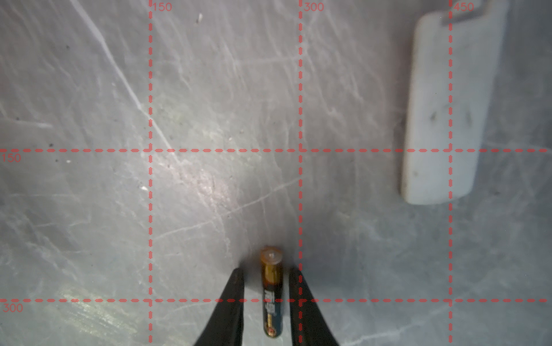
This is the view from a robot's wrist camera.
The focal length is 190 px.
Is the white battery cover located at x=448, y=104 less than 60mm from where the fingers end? no
